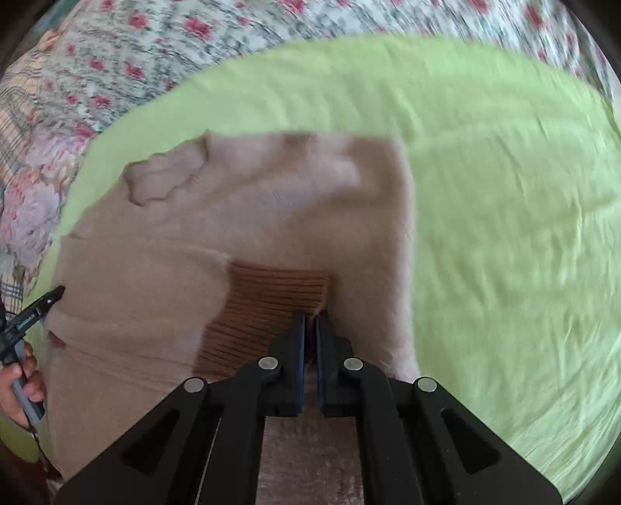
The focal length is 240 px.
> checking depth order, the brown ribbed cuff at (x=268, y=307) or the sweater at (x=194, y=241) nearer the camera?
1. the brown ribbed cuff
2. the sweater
1
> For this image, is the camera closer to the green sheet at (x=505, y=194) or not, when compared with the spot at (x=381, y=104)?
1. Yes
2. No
1
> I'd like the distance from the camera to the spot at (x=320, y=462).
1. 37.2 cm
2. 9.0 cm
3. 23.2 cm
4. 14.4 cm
2
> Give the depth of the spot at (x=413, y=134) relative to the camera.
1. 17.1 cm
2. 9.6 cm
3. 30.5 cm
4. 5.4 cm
1
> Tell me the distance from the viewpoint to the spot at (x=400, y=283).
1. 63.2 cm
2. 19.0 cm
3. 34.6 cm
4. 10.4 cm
4
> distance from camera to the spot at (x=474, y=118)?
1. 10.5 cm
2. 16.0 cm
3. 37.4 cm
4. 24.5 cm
2
